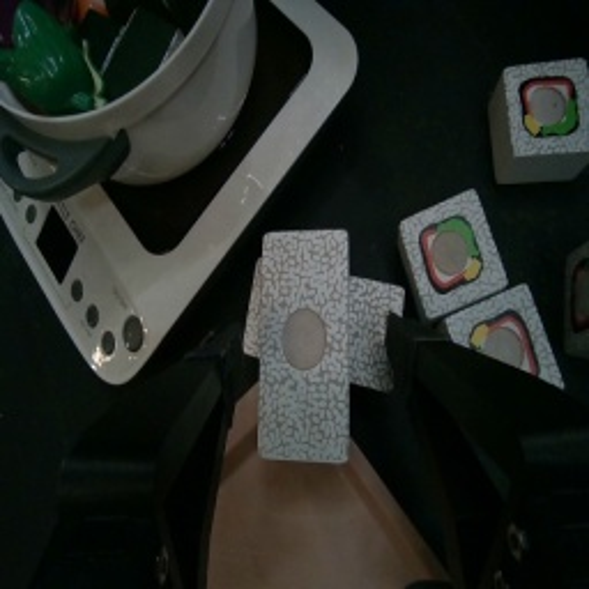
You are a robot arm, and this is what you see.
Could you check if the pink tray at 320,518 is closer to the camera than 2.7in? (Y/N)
N
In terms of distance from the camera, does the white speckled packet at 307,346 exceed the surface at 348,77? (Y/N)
N
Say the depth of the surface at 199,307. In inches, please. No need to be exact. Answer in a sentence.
The depth is 8in.
